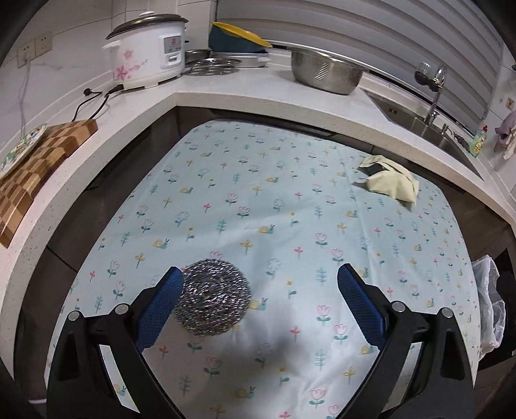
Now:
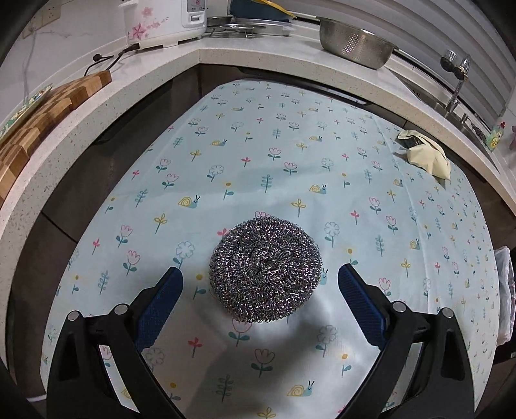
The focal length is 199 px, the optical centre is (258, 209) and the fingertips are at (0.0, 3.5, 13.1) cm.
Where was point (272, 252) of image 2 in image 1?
[211, 286]
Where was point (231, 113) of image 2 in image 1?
[199, 160]
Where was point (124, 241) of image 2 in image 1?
[113, 273]
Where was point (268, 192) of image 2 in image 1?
[222, 235]
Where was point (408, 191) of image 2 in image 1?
[362, 221]
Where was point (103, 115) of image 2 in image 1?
[91, 165]
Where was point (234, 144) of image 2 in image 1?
[198, 192]
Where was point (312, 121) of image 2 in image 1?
[271, 162]
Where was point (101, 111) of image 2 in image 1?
[90, 162]
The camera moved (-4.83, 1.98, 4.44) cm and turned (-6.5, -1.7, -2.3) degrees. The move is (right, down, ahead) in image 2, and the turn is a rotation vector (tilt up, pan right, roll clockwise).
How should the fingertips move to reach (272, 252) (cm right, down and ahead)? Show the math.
Same point in image 1: (211, 286)
Lens distortion: too large to triangulate
Depth by eye ≈ 12.7 cm
Right of the camera = (x - centre x) * depth / focal length = (272 - 258) * 12.7 / 199 = 0.9 cm
Down from the camera = (y - centre y) * depth / focal length = (252 - 209) * 12.7 / 199 = 2.7 cm
From the fingertips = (right, down, depth) - fingertips = (0.9, 2.7, 12.7) - (0.0, 3.5, 13.1) = (0.9, -0.8, -0.4) cm
Between the fingers? yes
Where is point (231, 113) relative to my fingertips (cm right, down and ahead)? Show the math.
Same point in image 1: (199, 160)
Lens distortion: small
With the camera's turn undone = (199, 160) rotated by (6.5, 1.7, 2.3) degrees = (206, 133)
Parallax in x = 206 - 231 = -25 px
Pixels from centre = 206 - 258 = -52 px
Depth = (focal length * move right - pixels from centre * move ahead) / parallax = (199 * (-4.83) - (-52) * 4.44) / (-25) = (-961.17 - (-230.88)) / (-25) = -730.29 / (-25) = 29.2 cm
Right of the camera ≈ -4.5 cm
Down from the camera ≈ -15.4 cm
From the fingertips = (right, down, depth) - fingertips = (-4.5, -15.4, 29.2) - (0.0, 3.5, 13.1) = (-4.5, -18.9, 16.1) cm
Between the fingers? no
